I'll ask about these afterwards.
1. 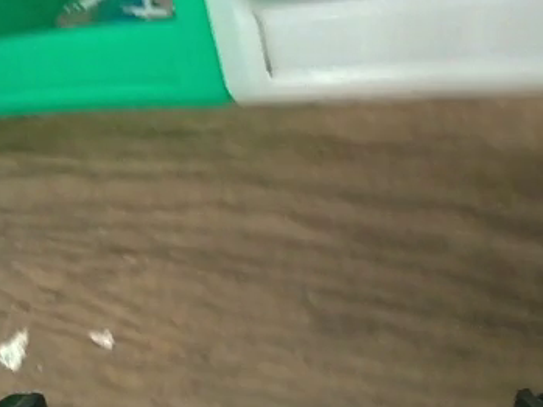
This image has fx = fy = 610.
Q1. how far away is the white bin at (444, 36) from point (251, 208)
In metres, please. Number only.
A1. 0.086

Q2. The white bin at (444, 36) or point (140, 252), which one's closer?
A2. white bin at (444, 36)

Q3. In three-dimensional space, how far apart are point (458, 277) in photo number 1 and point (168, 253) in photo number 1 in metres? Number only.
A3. 0.101

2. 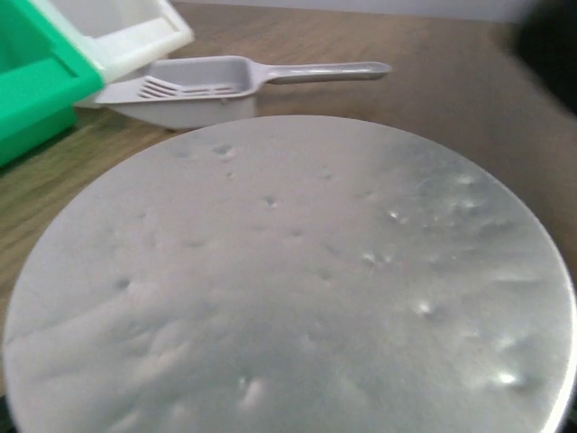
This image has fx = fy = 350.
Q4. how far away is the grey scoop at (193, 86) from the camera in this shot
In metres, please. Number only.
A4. 0.270

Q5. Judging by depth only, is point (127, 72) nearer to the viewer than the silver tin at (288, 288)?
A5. nope

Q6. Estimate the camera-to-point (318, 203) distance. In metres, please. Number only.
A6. 0.064

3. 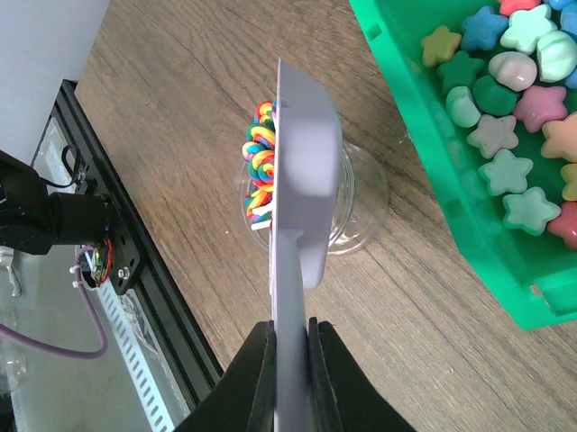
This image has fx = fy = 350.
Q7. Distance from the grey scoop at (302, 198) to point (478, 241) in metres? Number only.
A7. 0.069

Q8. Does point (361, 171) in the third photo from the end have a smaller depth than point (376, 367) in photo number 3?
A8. yep

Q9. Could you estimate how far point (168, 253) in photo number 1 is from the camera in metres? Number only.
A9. 0.219

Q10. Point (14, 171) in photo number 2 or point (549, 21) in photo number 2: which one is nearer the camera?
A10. point (549, 21) in photo number 2

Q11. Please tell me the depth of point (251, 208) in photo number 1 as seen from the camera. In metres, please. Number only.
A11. 0.212

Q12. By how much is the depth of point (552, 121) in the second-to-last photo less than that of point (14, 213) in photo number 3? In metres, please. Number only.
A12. 0.095

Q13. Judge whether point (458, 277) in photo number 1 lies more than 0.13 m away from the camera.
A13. yep

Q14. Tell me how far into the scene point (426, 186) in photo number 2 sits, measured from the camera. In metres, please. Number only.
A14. 0.067

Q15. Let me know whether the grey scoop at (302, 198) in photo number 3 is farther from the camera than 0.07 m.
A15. yep

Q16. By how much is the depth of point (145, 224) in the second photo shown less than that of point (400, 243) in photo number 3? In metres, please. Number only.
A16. 0.165

